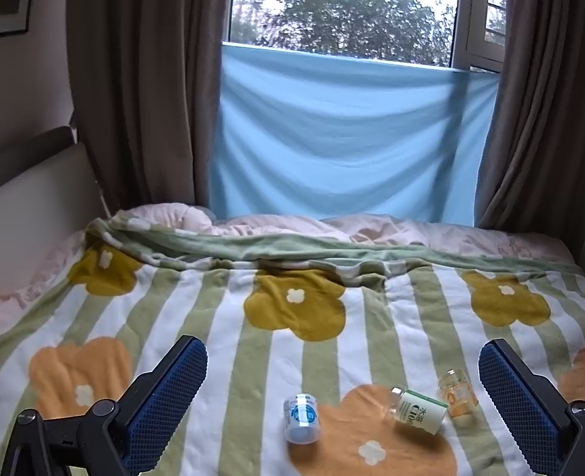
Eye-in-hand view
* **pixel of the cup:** (458, 393)
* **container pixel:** (301, 419)
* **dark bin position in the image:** No dark bin in view
